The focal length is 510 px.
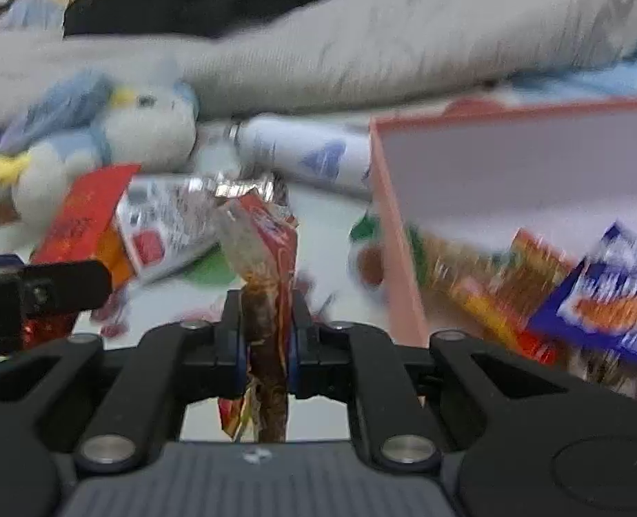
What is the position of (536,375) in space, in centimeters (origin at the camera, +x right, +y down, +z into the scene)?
(3.7, 2.1, 8.0)

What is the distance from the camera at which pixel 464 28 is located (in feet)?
2.022

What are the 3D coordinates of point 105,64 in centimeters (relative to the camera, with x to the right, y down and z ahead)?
(-32.2, -28.9, 68.3)

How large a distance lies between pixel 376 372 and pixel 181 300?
374mm

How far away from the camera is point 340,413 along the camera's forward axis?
0.345 metres

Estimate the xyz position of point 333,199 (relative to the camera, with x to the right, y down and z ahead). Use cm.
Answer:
(1.5, -6.0, 52.0)

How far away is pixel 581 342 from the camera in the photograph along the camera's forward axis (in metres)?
0.314

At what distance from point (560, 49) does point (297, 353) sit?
0.697m

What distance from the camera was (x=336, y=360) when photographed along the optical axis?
0.098 m

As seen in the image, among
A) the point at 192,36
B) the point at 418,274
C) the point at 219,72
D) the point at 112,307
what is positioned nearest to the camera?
the point at 418,274

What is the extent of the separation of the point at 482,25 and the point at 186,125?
41.7 cm

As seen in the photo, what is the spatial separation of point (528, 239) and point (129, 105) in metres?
0.427

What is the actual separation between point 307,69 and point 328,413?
0.436m

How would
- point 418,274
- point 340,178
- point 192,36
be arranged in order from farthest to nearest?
point 192,36 > point 340,178 > point 418,274

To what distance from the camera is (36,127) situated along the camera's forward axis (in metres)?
0.476

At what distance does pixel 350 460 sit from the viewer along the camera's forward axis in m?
0.060

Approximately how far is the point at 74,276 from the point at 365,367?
10.7 centimetres

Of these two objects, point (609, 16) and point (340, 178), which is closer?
point (340, 178)

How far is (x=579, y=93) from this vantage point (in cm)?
61.9

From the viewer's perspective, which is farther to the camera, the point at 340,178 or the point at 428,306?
the point at 340,178

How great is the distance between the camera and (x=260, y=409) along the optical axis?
0.121 metres

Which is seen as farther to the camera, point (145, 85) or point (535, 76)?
point (535, 76)

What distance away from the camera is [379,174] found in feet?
1.183
